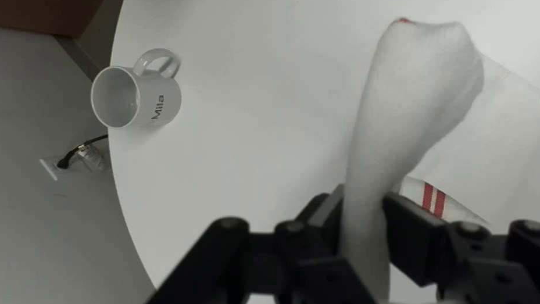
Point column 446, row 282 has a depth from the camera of 4.5 in.
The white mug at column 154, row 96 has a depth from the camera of 23.5 in.
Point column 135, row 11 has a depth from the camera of 27.2 in.
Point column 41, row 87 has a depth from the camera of 54.0 in.
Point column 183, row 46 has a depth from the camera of 25.5 in.
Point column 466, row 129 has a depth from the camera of 19.7 in.
